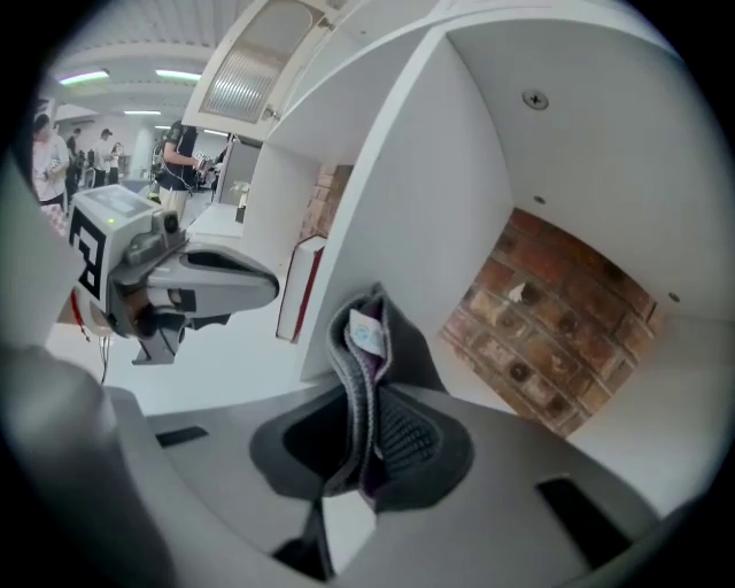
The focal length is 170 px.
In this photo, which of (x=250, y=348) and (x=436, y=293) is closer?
(x=436, y=293)

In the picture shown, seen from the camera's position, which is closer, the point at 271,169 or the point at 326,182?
the point at 271,169

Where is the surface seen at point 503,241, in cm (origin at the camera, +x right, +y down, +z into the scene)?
(24.1, -9.2, 25.8)

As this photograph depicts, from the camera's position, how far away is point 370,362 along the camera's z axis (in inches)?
3.83

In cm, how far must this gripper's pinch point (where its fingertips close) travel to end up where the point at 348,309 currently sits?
4.3

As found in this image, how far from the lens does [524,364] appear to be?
23.0cm

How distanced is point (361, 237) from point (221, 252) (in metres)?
0.16

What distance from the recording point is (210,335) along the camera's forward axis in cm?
34.7

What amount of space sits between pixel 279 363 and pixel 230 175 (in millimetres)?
2511

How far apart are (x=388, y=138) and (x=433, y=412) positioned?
0.381 feet

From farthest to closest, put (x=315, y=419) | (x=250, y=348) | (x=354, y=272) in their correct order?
(x=250, y=348) > (x=354, y=272) > (x=315, y=419)

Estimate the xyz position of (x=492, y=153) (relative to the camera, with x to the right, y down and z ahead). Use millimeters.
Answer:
(94, -107, 94)

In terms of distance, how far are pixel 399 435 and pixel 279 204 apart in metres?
0.78

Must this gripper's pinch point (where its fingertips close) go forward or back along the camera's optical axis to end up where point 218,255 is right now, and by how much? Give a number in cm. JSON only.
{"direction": "forward", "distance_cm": 3.0}

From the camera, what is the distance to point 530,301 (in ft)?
0.75

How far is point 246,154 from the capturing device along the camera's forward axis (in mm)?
1529

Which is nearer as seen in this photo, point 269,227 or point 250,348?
point 250,348

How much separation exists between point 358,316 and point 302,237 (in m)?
0.90

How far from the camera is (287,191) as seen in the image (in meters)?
0.59

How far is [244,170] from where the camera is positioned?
1.62 meters

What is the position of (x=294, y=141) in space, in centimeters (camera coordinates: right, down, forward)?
(-21.4, -43.4, 38.0)

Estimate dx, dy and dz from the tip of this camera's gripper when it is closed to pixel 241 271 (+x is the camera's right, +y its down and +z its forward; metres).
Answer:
(-0.101, -0.071, 0.021)

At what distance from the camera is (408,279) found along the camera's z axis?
122 mm

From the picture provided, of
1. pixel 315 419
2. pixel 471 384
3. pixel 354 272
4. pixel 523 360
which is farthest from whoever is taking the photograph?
pixel 523 360

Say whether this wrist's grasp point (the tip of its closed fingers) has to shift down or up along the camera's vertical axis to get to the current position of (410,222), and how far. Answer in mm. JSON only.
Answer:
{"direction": "up", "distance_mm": 92}

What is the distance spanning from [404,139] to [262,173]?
2.302 ft

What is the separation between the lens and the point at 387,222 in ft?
0.27
